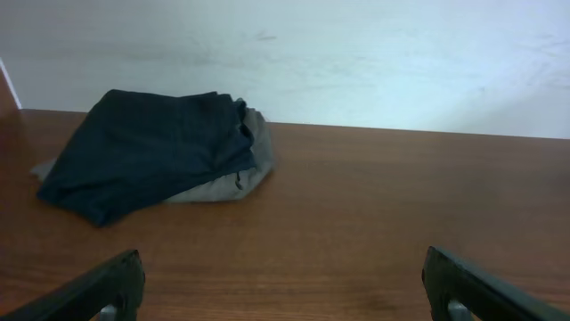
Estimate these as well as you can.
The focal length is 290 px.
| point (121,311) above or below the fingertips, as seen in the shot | Below |
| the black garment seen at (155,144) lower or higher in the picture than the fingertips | Higher |
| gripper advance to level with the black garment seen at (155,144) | 290 mm |
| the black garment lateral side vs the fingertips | Left |
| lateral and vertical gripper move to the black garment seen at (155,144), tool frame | Left by 177 mm; down by 79 mm |
